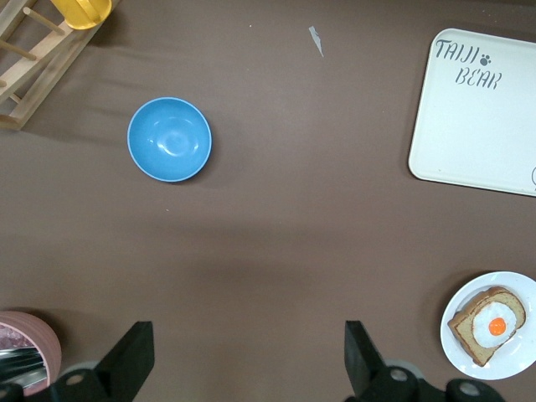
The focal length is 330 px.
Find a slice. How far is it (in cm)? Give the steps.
Position in the image: (496, 305)
Endpoints: (463, 347), (513, 294)
Size in pixels = √((513 - 463)² + (347 - 294)²) = 73 px
Actual size ≈ 14.1 cm
Depth = focal length · actual size / size in pixels = 330 · 14.1 / 73 = 63.7 cm
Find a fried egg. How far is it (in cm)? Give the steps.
Position in the image: (494, 322)
Endpoints: (476, 341), (509, 308)
Size in pixels = √((509 - 476)² + (341 - 308)²) = 47 px
Actual size ≈ 9.1 cm
Depth = focal length · actual size / size in pixels = 330 · 9.1 / 47 = 63.9 cm
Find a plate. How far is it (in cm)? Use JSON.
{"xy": [514, 356], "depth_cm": 64.4}
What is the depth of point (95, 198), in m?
0.58
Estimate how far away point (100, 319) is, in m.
0.61
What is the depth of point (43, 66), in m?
0.50
